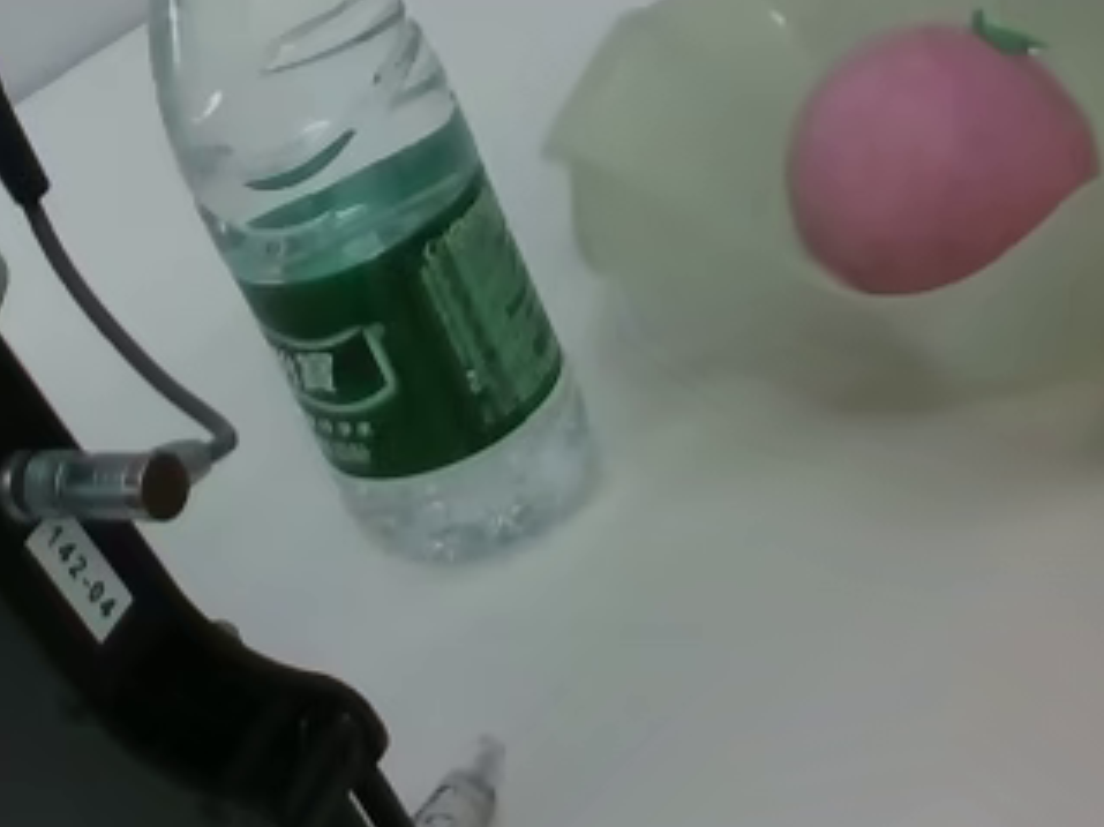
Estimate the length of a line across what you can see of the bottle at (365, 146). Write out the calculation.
True size ≈ 5.8 cm
Edge pixels: (206, 218), (459, 105)
Apparent size = sqrt((459 - 206)^2 + (218 - 105)^2) = 277 px
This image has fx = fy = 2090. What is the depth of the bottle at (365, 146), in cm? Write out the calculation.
Depth = focal length * true size / apparent size = 2090 * 5.8 / 277 = 43.8 cm
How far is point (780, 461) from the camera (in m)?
0.461
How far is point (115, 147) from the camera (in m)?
0.799
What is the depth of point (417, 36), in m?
0.436
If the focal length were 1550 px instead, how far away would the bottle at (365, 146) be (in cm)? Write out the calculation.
Depth = focal length * true size / apparent size = 1550 * 5.8 / 277 = 32.5 cm
